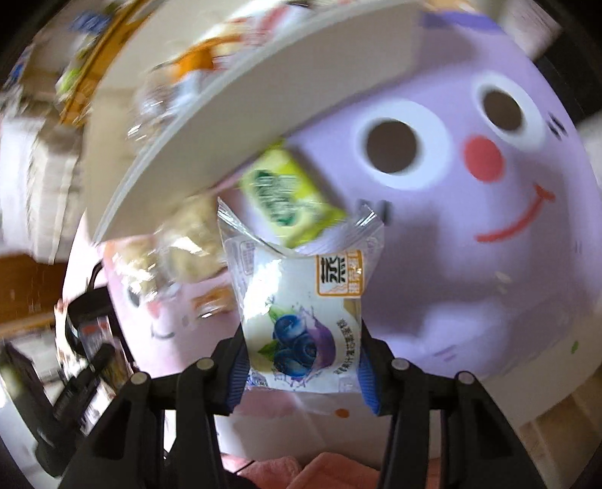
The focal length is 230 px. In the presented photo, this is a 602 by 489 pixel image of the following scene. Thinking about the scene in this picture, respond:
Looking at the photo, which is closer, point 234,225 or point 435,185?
point 234,225

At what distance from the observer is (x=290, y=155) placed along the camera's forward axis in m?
0.152

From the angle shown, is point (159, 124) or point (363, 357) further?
point (159, 124)

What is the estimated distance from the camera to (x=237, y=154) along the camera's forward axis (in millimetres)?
118

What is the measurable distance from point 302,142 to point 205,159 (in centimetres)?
7.0

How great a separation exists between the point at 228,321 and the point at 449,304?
169 mm

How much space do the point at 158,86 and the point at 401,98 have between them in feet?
0.669

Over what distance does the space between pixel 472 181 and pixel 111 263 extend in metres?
0.457

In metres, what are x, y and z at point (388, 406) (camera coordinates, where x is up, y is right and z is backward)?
(-0.049, 0.027, -0.054)

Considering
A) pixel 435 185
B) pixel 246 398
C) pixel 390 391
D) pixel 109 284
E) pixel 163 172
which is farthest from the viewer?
pixel 109 284

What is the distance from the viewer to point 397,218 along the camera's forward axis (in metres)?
0.128

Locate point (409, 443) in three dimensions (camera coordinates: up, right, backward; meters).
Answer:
(-0.047, 0.027, -0.036)

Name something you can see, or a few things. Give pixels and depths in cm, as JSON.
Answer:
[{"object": "white blueberry-print packet", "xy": [297, 286], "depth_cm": 8.0}, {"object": "yellow-green packet", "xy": [289, 198], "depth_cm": 13.4}, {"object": "mat", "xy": [471, 283], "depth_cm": 11.1}]

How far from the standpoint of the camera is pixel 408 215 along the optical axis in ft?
0.412

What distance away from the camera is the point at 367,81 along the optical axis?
0.089 metres

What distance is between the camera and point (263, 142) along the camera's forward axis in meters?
0.118

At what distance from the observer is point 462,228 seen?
11.3 centimetres

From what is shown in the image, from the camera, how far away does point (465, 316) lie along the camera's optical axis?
0.113 m
